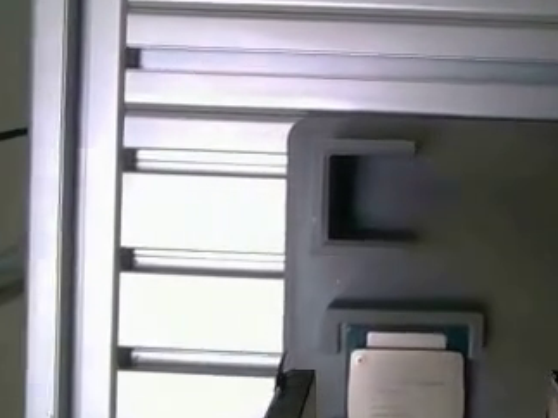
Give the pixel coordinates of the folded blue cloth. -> No folded blue cloth in this image
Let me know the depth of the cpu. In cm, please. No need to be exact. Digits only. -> 25
